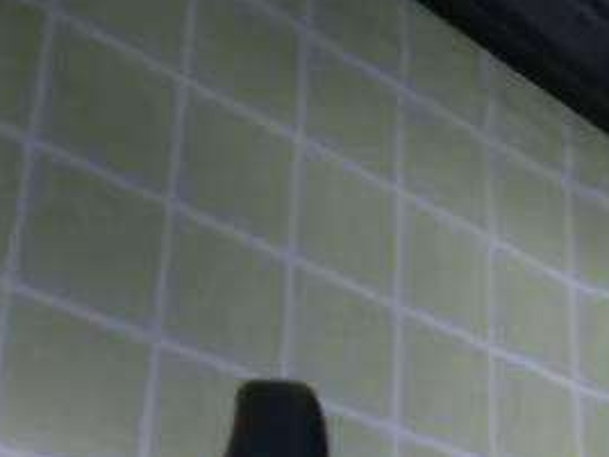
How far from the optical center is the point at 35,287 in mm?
358

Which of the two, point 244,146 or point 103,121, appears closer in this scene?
point 103,121

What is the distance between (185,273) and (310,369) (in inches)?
2.16

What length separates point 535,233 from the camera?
1.796 ft

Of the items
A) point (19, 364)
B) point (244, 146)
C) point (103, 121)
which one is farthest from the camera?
point (244, 146)

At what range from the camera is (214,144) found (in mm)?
425

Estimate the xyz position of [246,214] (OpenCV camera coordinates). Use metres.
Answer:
(-0.018, -0.004, 0.427)

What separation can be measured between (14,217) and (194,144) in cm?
7.7

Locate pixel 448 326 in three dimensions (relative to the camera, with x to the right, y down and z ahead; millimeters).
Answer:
(50, 34, 488)

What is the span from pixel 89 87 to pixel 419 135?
157mm

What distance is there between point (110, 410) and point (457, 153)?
0.207 m

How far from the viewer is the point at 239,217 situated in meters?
0.424

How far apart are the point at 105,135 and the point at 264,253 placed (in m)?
0.067

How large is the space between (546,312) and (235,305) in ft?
0.551

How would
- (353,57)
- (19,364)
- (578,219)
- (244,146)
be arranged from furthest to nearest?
(578,219), (353,57), (244,146), (19,364)

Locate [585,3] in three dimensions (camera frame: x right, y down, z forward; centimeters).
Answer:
(11.5, -9.3, 57.2)

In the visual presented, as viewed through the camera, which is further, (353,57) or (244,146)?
(353,57)

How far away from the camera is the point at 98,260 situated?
0.376 m

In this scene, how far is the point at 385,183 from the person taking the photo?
1.593ft

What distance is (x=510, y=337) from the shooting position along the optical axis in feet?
1.683

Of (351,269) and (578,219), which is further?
(578,219)

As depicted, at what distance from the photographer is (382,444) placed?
1.454 ft

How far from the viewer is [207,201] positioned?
0.415 metres
